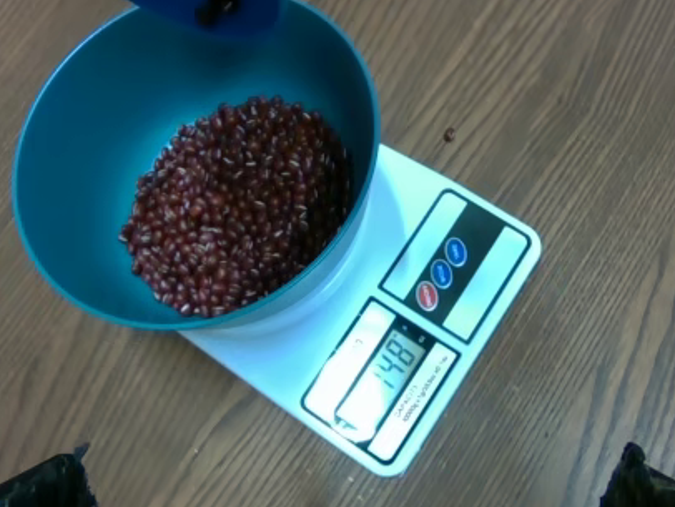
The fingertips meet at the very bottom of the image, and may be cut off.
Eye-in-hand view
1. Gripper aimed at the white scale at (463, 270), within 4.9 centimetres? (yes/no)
No
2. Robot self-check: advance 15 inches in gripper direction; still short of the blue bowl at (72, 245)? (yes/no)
No
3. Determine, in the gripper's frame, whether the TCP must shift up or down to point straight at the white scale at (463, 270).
down
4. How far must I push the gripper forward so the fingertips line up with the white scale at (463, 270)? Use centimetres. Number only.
19.1
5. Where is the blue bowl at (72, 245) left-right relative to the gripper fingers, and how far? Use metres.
0.134 left
